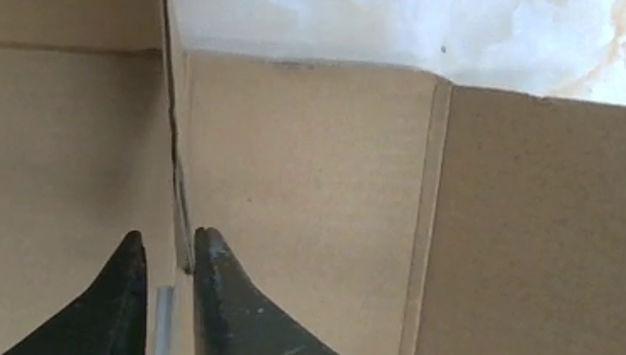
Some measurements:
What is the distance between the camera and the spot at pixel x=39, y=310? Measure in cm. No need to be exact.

18

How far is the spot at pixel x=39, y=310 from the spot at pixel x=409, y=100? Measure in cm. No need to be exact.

11

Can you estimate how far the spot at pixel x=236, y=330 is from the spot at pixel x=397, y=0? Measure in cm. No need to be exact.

12

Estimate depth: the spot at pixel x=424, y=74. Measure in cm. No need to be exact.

19

